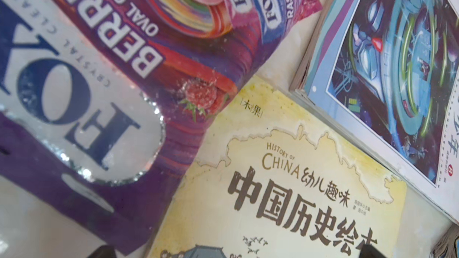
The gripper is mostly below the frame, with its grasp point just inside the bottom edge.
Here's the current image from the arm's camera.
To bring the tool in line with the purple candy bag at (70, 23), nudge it left.
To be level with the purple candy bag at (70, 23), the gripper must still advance 2.6 cm.
